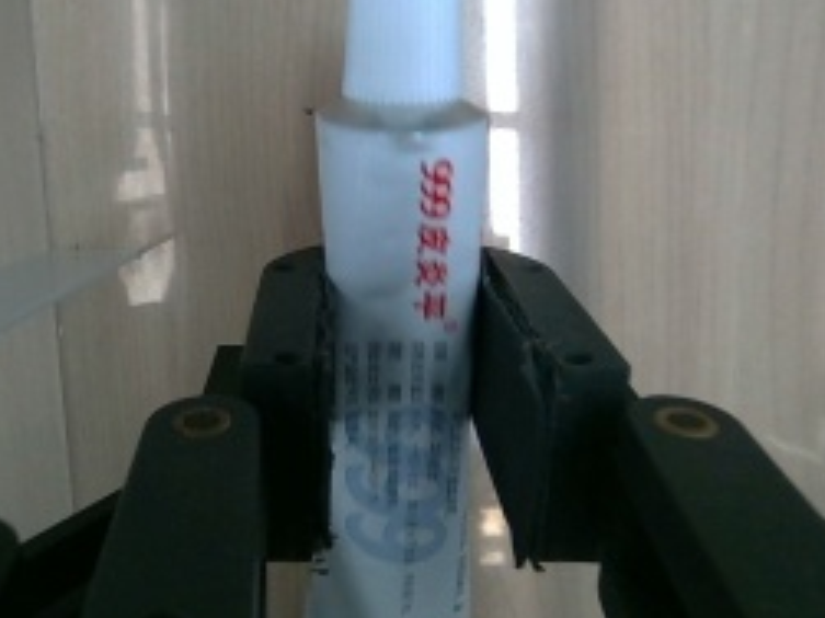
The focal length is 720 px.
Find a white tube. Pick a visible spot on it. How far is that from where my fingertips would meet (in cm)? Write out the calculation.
Where the fingertips would meet: at (397, 304), depth ≈ 11.2 cm
White tube: at (402, 133), depth ≈ 8.1 cm
Ahead = object depth - fingertip depth = 8.1 - 11.2 = -3.1 cm
Right of the fingertips ≈ -0.2 cm
Down from the fingertips ≈ -2.1 cm
Straight-line distance = √(ahead² + right² + down²) = √((-3.1)² + (-0.2)² + (-2.1)²) = 3.7 cm
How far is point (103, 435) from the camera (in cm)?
13.0
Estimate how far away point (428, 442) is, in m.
0.090
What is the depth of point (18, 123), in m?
0.121
